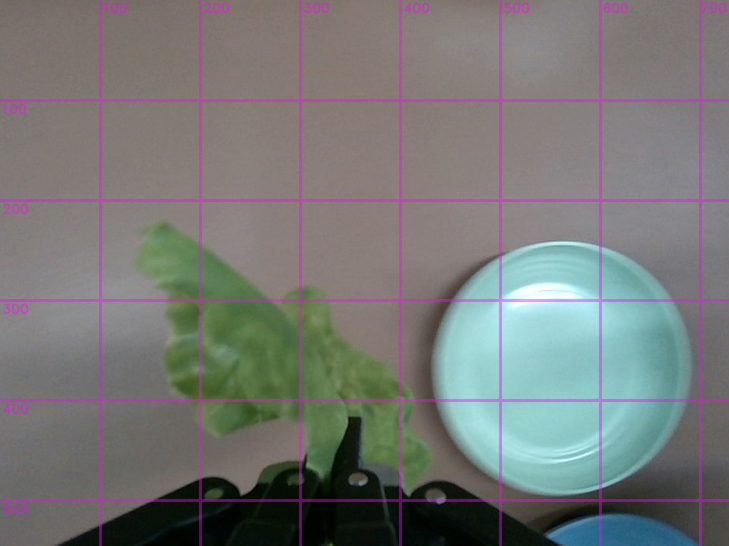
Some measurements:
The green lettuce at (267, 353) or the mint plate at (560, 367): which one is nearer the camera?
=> green lettuce
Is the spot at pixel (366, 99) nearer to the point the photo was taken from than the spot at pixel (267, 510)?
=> no
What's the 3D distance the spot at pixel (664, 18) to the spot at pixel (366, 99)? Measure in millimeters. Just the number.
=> 265
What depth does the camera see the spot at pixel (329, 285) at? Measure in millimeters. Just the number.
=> 376
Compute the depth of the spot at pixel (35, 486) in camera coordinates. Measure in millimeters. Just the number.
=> 358
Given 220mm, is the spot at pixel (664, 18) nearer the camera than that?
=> no
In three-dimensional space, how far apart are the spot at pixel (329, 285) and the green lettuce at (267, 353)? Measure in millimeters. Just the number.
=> 235
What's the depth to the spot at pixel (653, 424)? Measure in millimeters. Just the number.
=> 355
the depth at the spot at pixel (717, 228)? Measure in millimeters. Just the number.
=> 389
